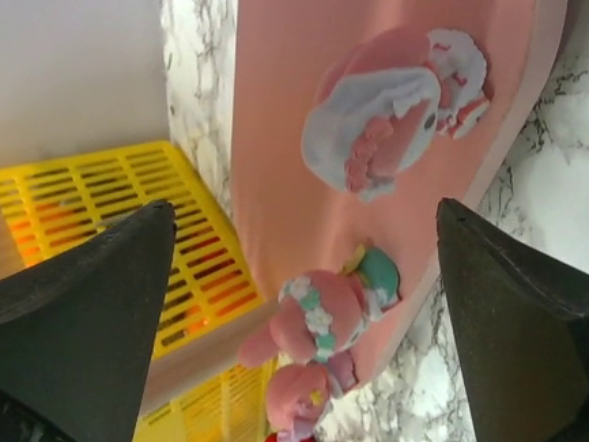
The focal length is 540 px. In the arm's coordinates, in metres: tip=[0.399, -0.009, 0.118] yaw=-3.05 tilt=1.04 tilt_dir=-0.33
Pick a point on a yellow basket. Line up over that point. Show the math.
Yellow basket: at (57, 203)
Where the gripper would land: (381, 181)
Error right in the picture ≈ -0.386 m
Error up in the picture ≈ -0.208 m
Picture right, in the arm's axes = (cos(yaw), sin(yaw)) = (cos(-3.05), sin(-3.05)) = (-0.996, -0.091)
Picture up, in the arm's axes = (-sin(yaw), cos(yaw)) = (0.091, -0.996)
Move = error right × picture right + error up × picture up = -0.386 × (-0.996, -0.091) + (-0.208) × (0.091, -0.996) = (0.366, 0.242) m
Target = tip + move = (0.399, -0.009) + (0.366, 0.242) = (0.765, 0.233) m
Length of the move = √(0.366² + 0.242²) = 0.439 m
Lined up to begin with (within 0.02 m)? 0.439 ≥ 0.02, so no
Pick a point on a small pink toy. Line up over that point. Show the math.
Small pink toy: at (408, 85)
Where the gripper would land: (381, 181)
Error right in the picture ≈ 0.005 m
Error up in the picture ≈ 0.032 m
Picture right, in the arm's axes = (cos(yaw), sin(yaw)) = (cos(-3.05), sin(-3.05)) = (-0.996, -0.091)
Picture up, in the arm's axes = (-sin(yaw), cos(yaw)) = (0.091, -0.996)
Move = error right × picture right + error up × picture up = 0.005 × (-0.996, -0.091) + 0.032 × (0.091, -0.996) = (-0.002, -0.032) m
Target = tip + move = (0.399, -0.009) + (-0.002, -0.032) = (0.397, -0.041) m
Length of the move = √((-0.002)² + (-0.032)²) = 0.032 m
Lined up to begin with (within 0.02 m)? 0.032 ≥ 0.02, so no
